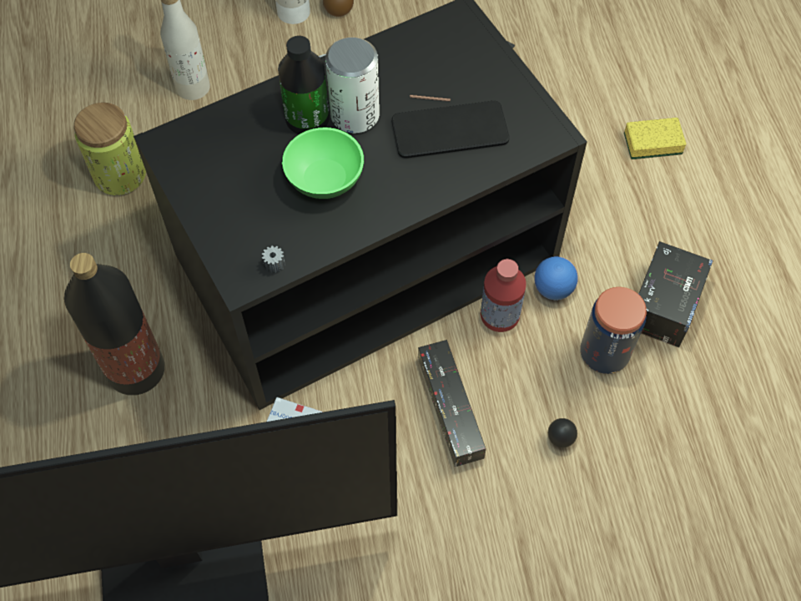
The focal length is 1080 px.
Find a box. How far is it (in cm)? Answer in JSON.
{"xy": [672, 292], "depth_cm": 161.5}
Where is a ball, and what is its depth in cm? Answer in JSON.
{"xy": [556, 278], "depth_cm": 163.6}
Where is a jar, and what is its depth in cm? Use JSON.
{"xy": [109, 148], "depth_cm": 167.6}
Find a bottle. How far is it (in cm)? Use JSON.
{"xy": [113, 325], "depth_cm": 142.8}
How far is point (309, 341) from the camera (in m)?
1.640
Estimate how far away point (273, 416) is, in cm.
142.6
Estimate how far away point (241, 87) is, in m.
1.894
